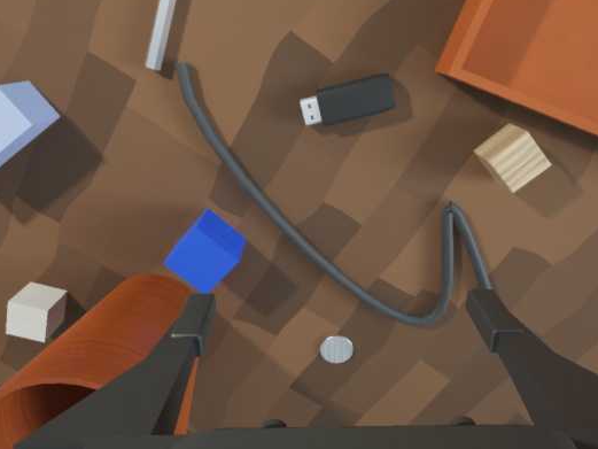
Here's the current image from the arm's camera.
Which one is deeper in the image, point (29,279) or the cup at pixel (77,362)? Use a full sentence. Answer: Between the cup at pixel (77,362) and point (29,279), the greater distance from the camera belongs to point (29,279).
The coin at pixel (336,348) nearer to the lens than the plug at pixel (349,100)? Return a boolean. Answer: false
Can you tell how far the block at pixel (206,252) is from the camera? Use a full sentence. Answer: From the lens, the block at pixel (206,252) is about 25.1 cm away.
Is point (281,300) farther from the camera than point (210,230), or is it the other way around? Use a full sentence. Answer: Out of point (281,300) and point (210,230), the one further from the camera is point (281,300).
